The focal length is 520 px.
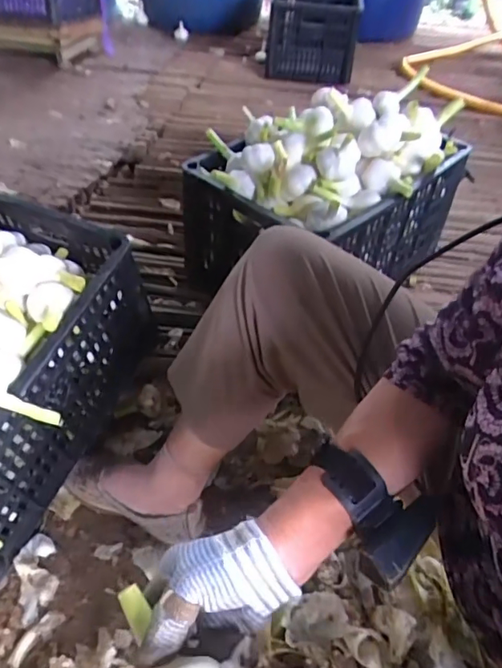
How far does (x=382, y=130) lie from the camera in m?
0.810

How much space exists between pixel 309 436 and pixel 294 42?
1.593 meters

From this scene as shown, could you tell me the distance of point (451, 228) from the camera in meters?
1.158

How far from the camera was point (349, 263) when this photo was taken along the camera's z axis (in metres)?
0.541

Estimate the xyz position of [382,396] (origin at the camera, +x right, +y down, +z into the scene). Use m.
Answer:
(0.104, 0.050, 0.409)

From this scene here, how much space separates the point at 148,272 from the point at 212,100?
102.0 cm

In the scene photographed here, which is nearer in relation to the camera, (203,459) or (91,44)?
(203,459)

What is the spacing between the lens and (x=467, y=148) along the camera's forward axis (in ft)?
3.005

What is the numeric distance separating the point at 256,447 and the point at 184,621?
1.540 ft

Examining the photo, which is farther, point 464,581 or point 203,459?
point 203,459

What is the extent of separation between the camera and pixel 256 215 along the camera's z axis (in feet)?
2.598

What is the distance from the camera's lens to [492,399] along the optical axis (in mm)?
295

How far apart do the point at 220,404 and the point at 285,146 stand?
440mm

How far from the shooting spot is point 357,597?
60.2cm

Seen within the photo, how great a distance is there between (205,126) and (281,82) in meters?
0.374

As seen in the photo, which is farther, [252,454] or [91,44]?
[91,44]

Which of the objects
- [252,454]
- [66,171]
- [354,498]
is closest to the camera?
[354,498]

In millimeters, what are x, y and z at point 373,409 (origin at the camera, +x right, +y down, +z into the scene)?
(96, 60, 408)

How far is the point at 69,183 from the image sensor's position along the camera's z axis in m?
1.263

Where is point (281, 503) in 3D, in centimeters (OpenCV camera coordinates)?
(2.2, 12.4, 38.0)

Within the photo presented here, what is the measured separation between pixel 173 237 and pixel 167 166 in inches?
13.01

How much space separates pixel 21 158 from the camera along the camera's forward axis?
133.4cm

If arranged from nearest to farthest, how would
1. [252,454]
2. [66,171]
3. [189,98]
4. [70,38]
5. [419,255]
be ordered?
[252,454] < [419,255] < [66,171] < [189,98] < [70,38]
